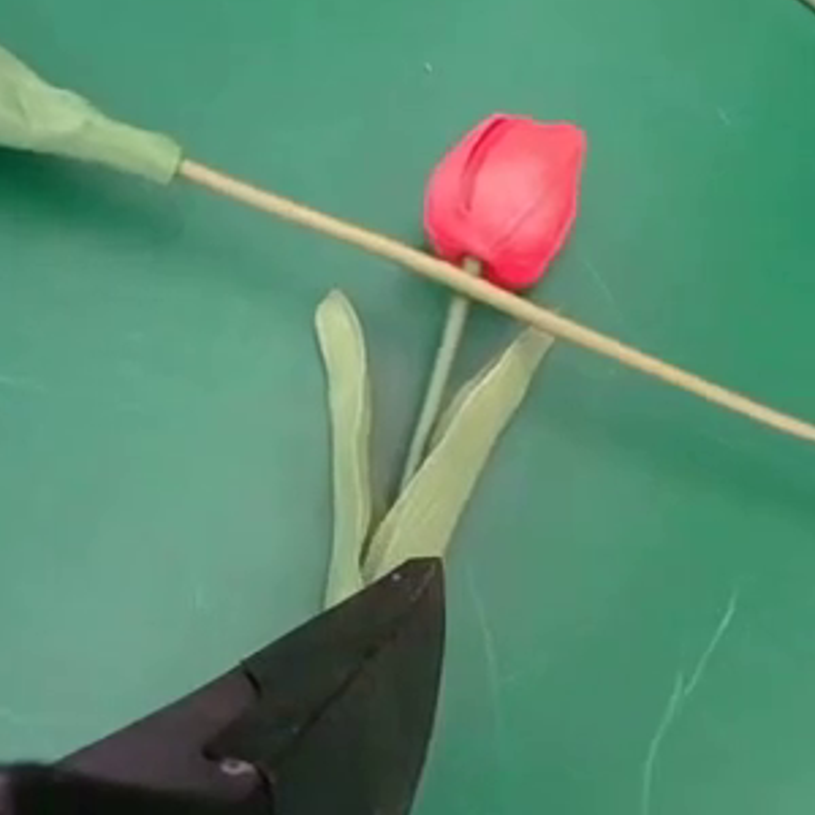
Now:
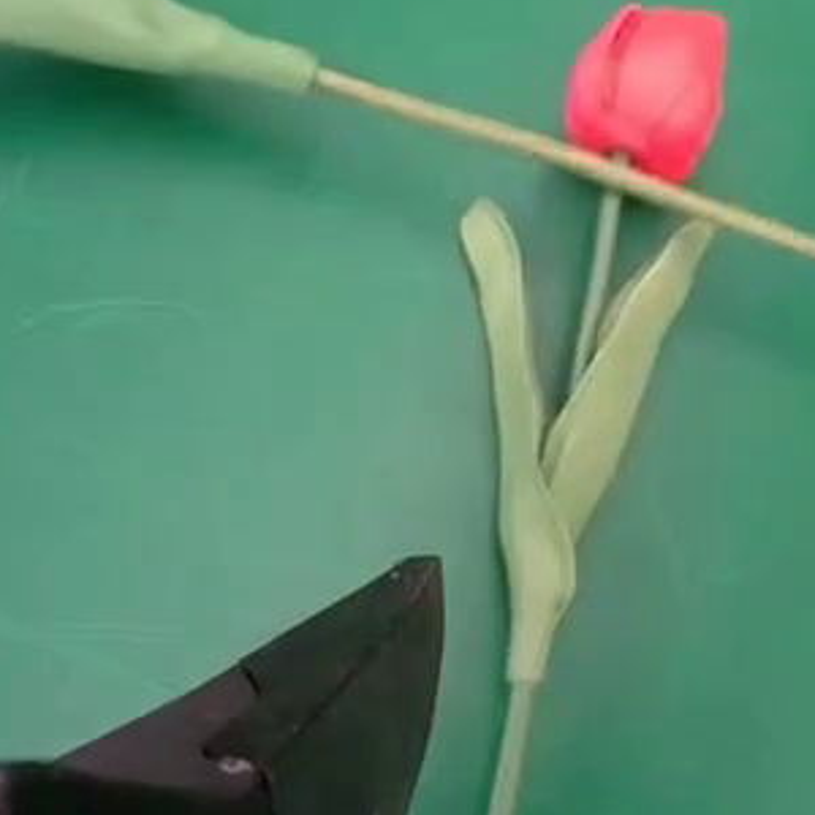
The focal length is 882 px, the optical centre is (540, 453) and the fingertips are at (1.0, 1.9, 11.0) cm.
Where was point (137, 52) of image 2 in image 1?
out of view
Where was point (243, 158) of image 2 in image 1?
[92, 231]
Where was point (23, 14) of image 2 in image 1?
out of view
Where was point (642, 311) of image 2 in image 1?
[479, 411]
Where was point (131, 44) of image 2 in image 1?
out of view
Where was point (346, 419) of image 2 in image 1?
[183, 505]
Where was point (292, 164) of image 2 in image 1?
[141, 239]
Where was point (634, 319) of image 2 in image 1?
[470, 418]
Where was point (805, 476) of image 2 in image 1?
[619, 571]
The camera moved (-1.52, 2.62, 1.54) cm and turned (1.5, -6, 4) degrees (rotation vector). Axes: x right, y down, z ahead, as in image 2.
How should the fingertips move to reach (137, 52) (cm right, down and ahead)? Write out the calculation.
Same point in image 1: out of view, so can't triangulate
Depth ≈ 17.4 cm
Right of the camera ≈ -8.1 cm
Down from the camera ≈ -8.0 cm
From the fingertips = (right, down, depth) − fingertips = (-8.1, -8.0, 17.4) − (1.0, 1.9, 11.0) = (-9.1, -9.9, 6.4) cm
Would closing now pinch that exact spot? no
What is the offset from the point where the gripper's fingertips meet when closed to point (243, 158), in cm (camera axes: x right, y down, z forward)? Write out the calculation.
Same point in image 1: (92, 231)
Lens distortion: small
Corrected for the turn = (92, 231) rotated by (-1.5, 6, -4) degrees = (192, 292)
Parallax in y = 292 − 158 = 134 px
Pixels from centre = 292 − 453 = -161 px
Depth = (focal length × move down − pixels from centre × move ahead) / parallax = (882 × 2.62 − (-161) × 1.54) / 134 = (2310.84 − (-247.94)) / 134 = 2558.78 / 134 = 19.1 cm
Right of the camera = (x − centre x) × depth / focal length = (243 − 540) × 19.1 / 882 = -6.4 cm
Down from the camera = (y − centre y) × depth / focal length = (158 − 453) × 19.1 / 882 = -6.4 cm
From the fingertips = (right, down, depth) − fingertips = (-6.4, -6.4, 19.1) − (1.0, 1.9, 11.0) = (-7.4, -8.3, 8.1) cm
Would closing now pinch that exact spot? no
